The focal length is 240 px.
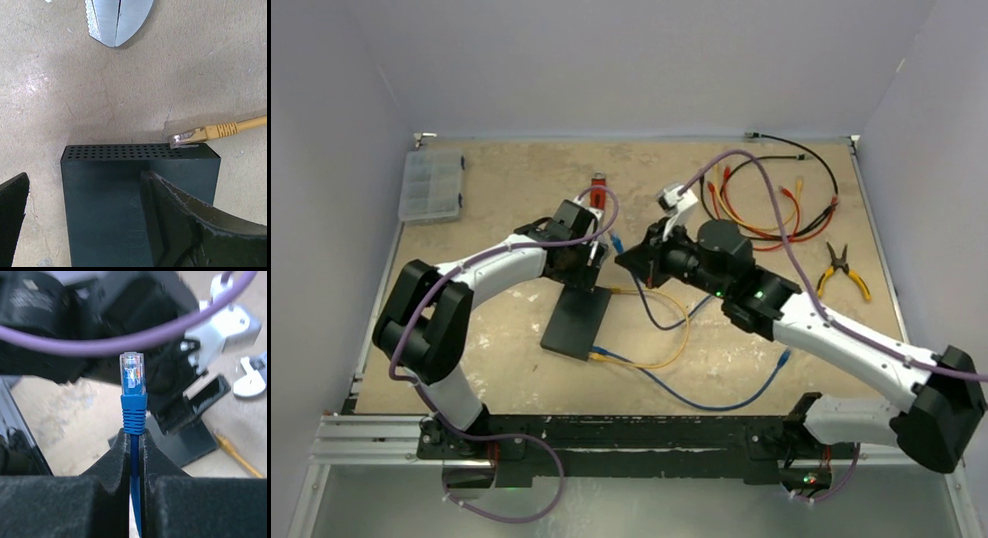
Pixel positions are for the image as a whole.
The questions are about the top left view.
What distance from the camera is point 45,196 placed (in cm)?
18.1

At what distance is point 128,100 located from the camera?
161mm

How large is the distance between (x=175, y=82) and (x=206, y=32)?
0.033 metres

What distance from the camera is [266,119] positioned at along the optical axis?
17.1 cm

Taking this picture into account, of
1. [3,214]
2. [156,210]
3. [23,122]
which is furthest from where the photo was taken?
[23,122]

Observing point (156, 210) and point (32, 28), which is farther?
point (32, 28)

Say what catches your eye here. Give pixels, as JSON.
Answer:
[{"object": "yellow cable", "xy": [250, 124]}]

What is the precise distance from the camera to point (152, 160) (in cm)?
15.1

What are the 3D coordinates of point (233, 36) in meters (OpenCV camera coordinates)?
(0.060, -0.058, 0.154)

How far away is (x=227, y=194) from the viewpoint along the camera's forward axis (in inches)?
7.73

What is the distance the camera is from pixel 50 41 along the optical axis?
5.59 inches

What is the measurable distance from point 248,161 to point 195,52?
9.0 cm

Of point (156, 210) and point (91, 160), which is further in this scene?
point (91, 160)

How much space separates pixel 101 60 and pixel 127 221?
0.357 feet

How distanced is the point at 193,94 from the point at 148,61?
37 millimetres

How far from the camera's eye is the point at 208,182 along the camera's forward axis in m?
0.161

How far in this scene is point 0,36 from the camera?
137mm

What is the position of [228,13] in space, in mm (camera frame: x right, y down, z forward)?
(55, -70, 148)
